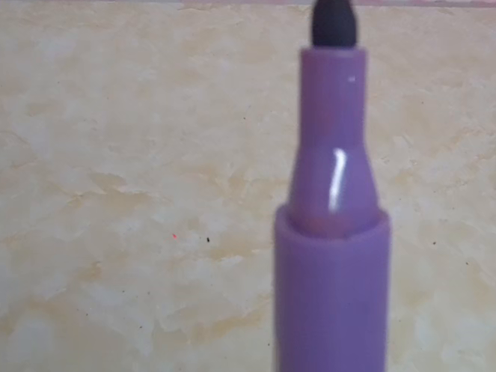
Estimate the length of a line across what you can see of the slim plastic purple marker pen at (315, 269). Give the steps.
Physical span ≈ 1.3 cm
Edge pixels: (274, 269), (388, 271)
Span in the image = sqrt((388 - 274)^2 + (271 - 269)^2) = 114 px
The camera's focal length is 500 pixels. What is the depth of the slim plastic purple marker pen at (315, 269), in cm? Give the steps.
Depth = focal length * physical span / span in the image = 500 * 1.3 / 114 = 5.7 cm
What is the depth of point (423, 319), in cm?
37.2
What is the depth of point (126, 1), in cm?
53.8
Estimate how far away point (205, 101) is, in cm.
46.6
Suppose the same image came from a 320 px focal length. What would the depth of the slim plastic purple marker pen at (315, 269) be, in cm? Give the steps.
Depth = focal length * physical span / span in the image = 320 * 1.3 / 114 = 3.6 cm
